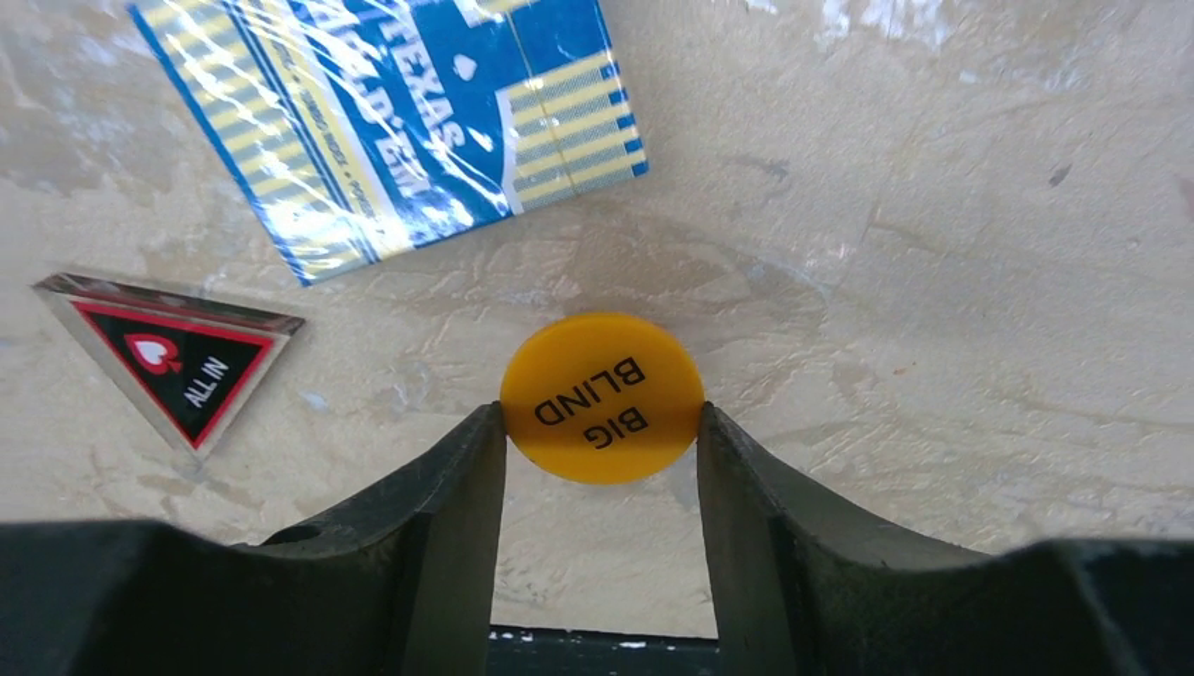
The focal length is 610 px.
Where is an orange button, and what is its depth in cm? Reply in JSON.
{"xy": [603, 399], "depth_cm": 14.1}
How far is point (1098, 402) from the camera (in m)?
0.18
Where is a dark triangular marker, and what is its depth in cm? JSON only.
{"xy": [176, 359], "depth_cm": 17.8}
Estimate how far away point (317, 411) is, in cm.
19.6
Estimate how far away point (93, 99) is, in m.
0.15
